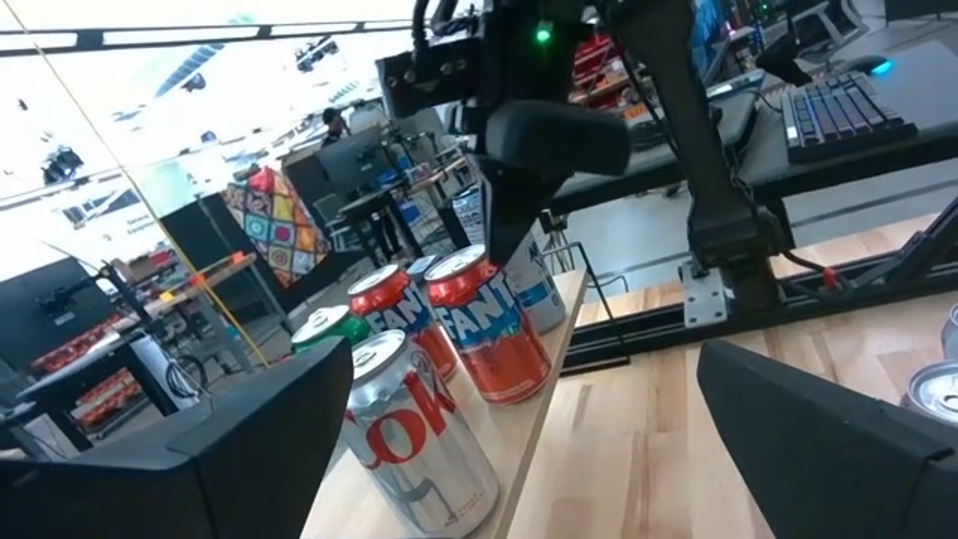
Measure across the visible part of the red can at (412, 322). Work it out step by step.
True span ≈ 12.3 cm
Edge pixels: (364, 278), (456, 362)
Span in pixels = √((456 - 364)² + (362 - 278)²) = 125 px
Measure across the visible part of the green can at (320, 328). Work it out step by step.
True span ≈ 6.0 cm
Edge pixels: (295, 332), (367, 322)
Span in pixels = √((367 - 295)² + (332 - 322)²) = 73 px
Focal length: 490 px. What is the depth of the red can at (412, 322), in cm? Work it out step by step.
Depth = focal length × true span / span in pixels = 490 × 12.3 / 125 = 48.2 cm
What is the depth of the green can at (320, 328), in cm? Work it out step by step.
Depth = focal length × true span / span in pixels = 490 × 6.0 / 73 = 40.3 cm
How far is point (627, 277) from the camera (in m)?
2.71
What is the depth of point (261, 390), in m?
0.08
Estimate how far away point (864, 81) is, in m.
0.92
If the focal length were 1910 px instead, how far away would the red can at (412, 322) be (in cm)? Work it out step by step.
Depth = focal length × true span / span in pixels = 1910 × 12.3 / 125 = 187.9 cm
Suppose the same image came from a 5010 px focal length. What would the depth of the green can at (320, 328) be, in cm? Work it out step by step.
Depth = focal length × true span / span in pixels = 5010 × 6.0 / 73 = 411.8 cm
